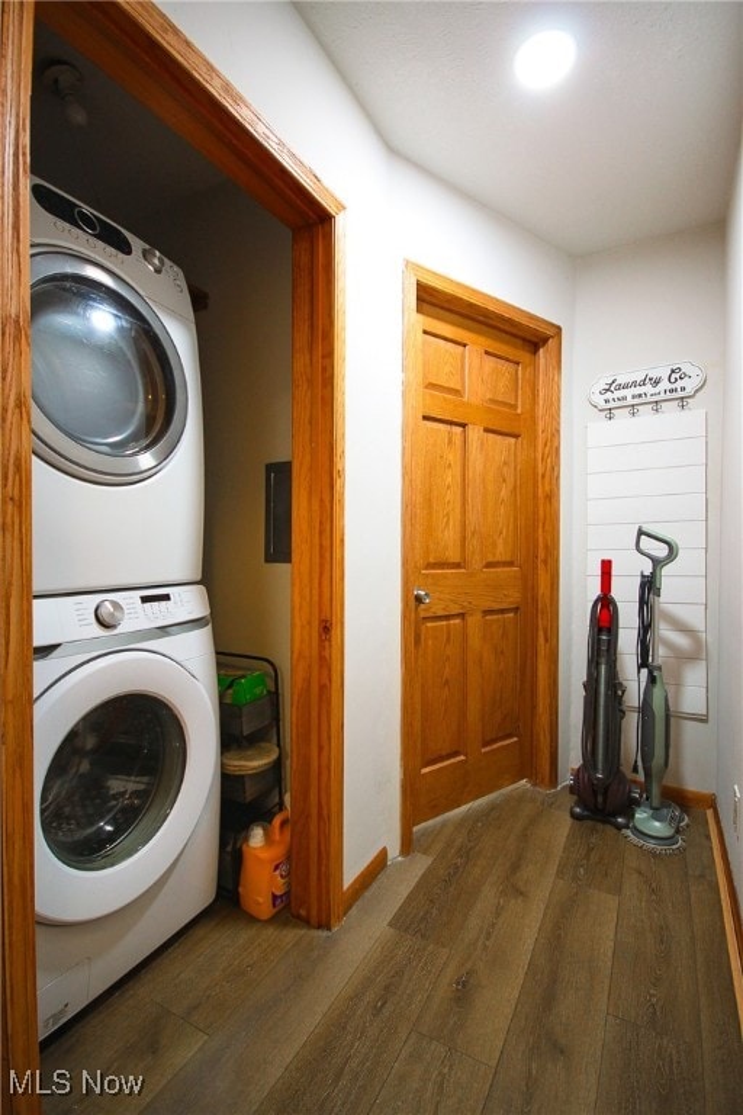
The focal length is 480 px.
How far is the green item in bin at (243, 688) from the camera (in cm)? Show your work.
Endpoints: (218, 688), (269, 688)
Real size ~ 16.4 cm
Size in pixels = 269 - 218 = 51 px
Distance = focal length * real size / size in pixels = 480 * 16.4 / 51 = 154.4 cm
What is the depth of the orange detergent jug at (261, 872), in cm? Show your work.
Endpoints: (272, 818), (270, 919)
Real size ~ 30.5 cm
Size in pixels = sqrt((272 - 270)**2 + (919 - 818)**2) = 101 px
Distance = focal length * real size / size in pixels = 480 * 30.5 / 101 = 145.0 cm
